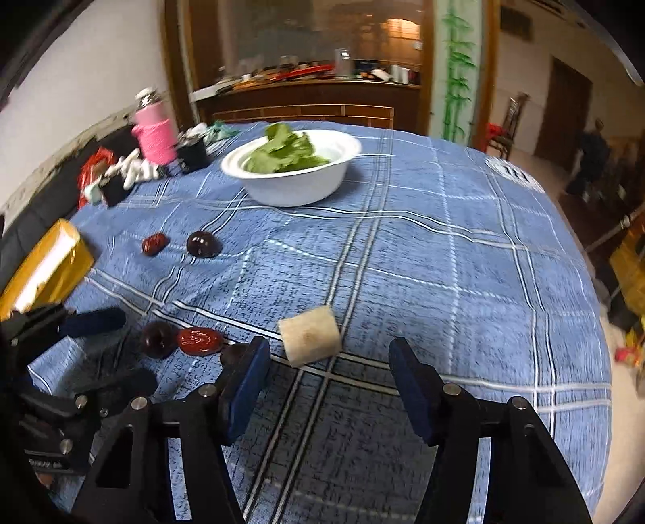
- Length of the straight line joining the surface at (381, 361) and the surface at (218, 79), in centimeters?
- Close to 164.0 centimeters.
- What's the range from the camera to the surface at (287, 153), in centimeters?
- It's about 23.2 centimeters away.
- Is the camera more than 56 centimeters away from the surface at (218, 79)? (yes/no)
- Yes.
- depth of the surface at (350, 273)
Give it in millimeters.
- Its depth is about 175 millimeters.
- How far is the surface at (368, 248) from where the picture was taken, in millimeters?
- The camera is 191 millimeters from the surface at (368, 248).
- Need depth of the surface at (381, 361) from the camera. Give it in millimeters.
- Somewhere near 139 millimeters.
